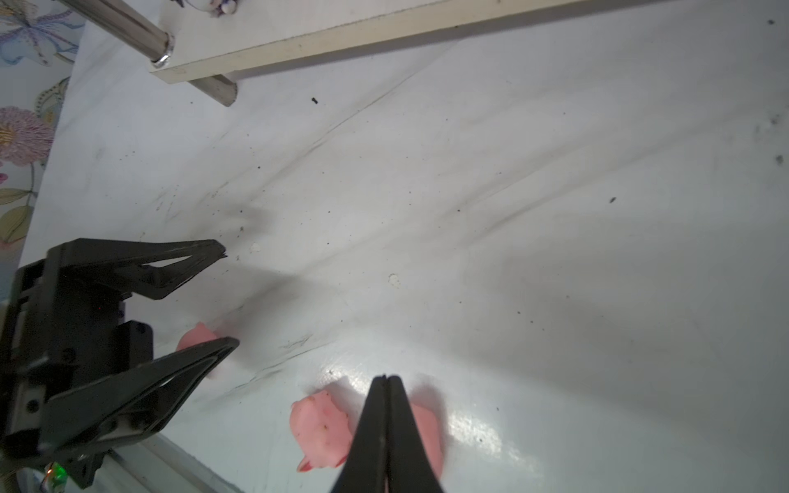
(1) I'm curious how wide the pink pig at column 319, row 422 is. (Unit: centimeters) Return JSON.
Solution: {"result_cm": 3.5}
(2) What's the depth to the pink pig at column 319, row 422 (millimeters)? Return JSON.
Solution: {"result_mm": 170}
